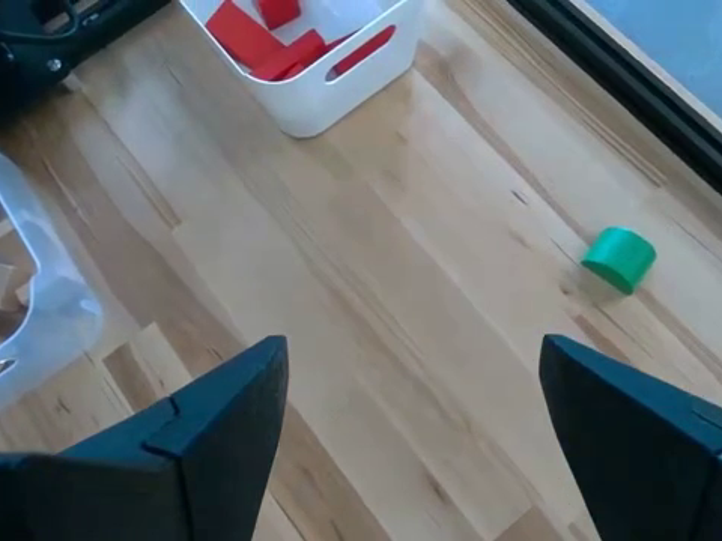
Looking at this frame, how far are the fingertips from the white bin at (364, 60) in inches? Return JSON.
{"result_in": 11}

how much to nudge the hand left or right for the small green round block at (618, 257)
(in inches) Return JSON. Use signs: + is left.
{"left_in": -6}

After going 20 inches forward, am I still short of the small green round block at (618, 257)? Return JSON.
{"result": false}

